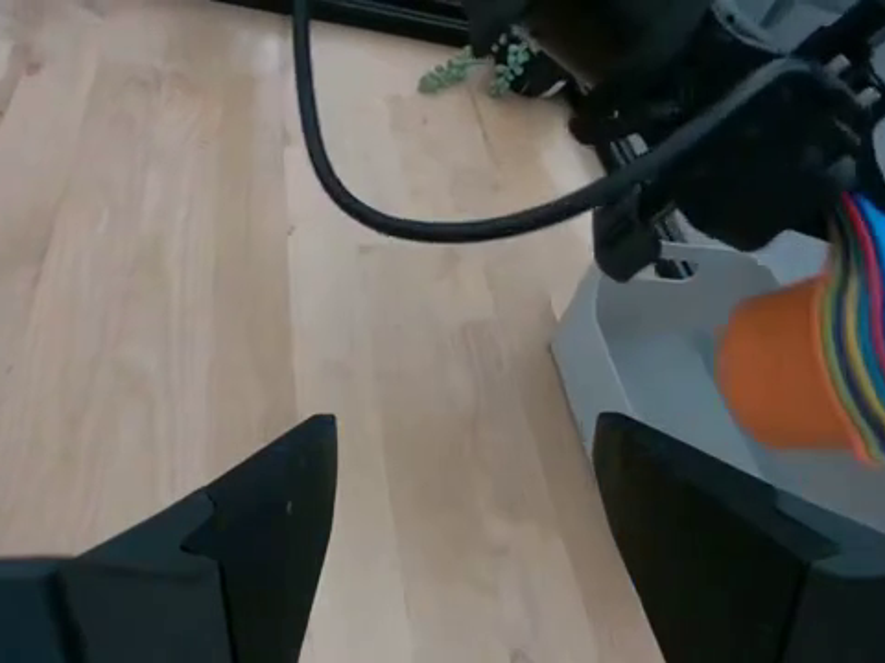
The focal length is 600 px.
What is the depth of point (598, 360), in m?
0.345
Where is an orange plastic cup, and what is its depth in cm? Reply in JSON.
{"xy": [769, 361], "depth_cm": 26.1}
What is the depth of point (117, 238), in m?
0.362
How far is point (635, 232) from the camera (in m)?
0.294
